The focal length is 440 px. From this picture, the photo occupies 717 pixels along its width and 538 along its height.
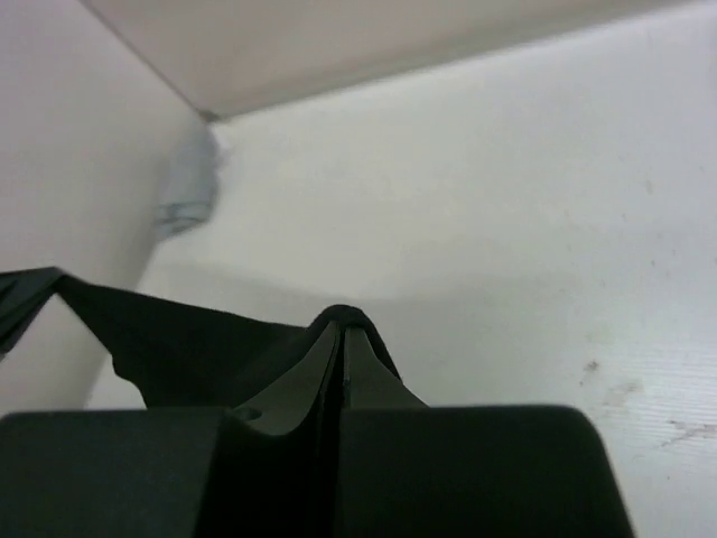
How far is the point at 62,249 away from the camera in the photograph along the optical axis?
2.396ft

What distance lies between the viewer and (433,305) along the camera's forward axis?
48.9 centimetres

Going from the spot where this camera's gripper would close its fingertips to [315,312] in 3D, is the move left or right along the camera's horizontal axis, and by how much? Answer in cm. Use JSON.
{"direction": "left", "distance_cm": 5.3}

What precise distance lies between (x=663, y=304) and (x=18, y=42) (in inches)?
36.08

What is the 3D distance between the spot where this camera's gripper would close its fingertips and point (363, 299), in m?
0.389

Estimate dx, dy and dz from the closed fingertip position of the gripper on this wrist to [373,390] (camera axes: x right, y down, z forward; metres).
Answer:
(0.008, 0.004, -0.062)

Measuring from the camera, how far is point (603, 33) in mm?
544

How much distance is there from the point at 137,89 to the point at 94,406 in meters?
0.577

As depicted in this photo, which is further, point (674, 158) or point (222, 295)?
point (222, 295)

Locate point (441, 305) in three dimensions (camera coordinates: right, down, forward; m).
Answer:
(0.089, 0.036, 0.484)

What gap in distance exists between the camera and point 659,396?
0.353 metres

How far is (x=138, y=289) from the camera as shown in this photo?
78.7cm

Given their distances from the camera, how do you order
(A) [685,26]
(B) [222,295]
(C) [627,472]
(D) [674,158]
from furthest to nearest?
(B) [222,295]
(A) [685,26]
(D) [674,158]
(C) [627,472]

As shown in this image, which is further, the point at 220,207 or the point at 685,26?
the point at 220,207

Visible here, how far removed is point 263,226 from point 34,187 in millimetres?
371

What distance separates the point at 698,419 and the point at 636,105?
13.05 inches

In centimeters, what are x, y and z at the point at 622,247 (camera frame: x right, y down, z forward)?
(25.1, -2.5, 41.9)

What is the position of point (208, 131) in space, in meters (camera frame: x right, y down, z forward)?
(-0.294, -0.274, 0.852)

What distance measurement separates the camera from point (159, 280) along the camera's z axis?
76.5 cm

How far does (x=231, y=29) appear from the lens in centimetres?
73.0

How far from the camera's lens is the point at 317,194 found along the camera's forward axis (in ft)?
2.183

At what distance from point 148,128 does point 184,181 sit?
146 millimetres

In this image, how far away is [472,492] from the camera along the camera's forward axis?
30mm

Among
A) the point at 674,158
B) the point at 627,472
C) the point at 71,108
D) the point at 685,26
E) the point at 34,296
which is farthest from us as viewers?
the point at 71,108

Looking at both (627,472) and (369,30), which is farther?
(369,30)

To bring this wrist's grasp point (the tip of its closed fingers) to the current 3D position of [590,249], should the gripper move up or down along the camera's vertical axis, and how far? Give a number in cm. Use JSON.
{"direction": "up", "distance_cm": 4.2}

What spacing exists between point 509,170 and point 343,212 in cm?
22.8
